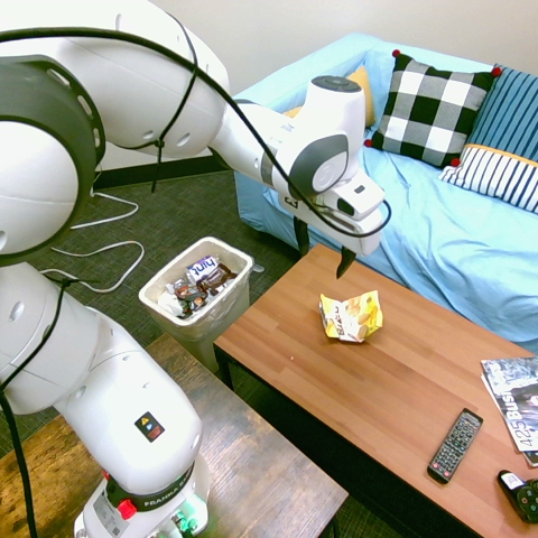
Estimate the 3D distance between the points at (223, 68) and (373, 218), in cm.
37.1
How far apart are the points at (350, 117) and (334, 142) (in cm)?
5.1
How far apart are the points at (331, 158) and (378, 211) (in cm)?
15.6
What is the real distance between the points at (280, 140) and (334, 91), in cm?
9.5
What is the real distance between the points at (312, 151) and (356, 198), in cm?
13.8
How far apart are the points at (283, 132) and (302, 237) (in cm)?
28.9
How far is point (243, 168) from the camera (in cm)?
60.3
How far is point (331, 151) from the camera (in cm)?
55.1
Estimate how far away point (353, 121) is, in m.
0.59
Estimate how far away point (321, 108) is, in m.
0.56
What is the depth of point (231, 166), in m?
0.63
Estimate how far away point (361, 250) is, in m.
0.70
